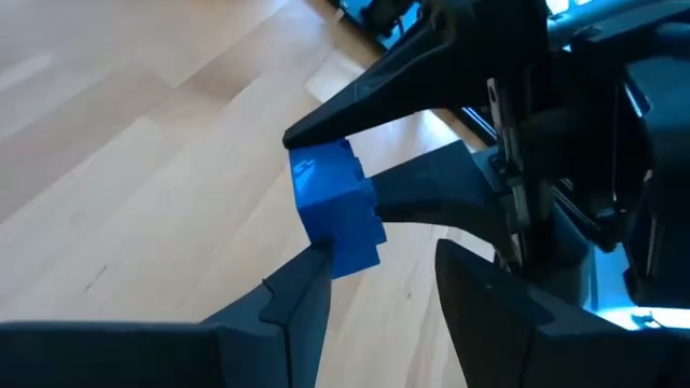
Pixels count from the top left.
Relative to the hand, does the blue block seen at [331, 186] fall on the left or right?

From what I can see, left.

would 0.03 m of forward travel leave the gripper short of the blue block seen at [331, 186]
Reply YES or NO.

NO.

